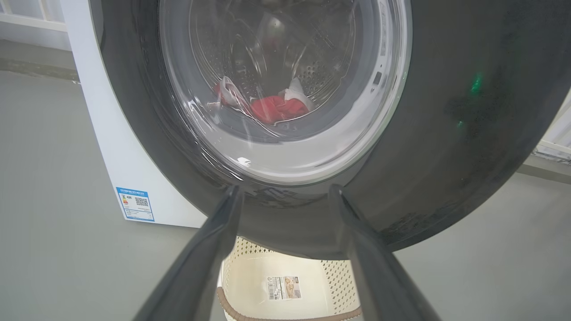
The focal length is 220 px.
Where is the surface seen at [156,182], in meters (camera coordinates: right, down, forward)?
(-0.286, 0.060, 0.483)

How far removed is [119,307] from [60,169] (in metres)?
0.533

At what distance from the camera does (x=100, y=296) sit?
439mm

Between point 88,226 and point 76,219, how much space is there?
4.3 centimetres

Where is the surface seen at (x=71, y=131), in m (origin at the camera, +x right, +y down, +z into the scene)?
(-0.831, -0.096, 0.816)

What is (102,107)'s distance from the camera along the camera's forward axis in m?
0.373

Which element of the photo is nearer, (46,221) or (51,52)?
(46,221)

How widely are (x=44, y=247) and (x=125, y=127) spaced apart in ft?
1.307

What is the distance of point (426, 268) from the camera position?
65.0 centimetres

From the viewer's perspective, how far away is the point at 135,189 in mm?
498

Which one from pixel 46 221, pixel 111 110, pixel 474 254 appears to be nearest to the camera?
pixel 111 110

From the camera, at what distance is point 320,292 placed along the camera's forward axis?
527mm

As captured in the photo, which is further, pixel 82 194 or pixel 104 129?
pixel 82 194

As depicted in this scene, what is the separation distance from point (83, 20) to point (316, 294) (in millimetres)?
684

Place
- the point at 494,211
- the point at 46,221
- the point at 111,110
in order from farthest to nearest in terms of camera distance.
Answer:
the point at 494,211, the point at 46,221, the point at 111,110

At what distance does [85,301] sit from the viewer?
42.5cm

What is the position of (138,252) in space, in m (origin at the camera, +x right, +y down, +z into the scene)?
(-0.360, 0.238, 0.529)

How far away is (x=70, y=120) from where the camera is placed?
0.868 m

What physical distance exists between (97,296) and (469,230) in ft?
3.878

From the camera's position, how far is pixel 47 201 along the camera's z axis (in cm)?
57.9

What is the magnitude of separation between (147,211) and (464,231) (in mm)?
1087

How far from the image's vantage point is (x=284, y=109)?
475 mm

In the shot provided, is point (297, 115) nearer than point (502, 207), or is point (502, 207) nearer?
point (297, 115)
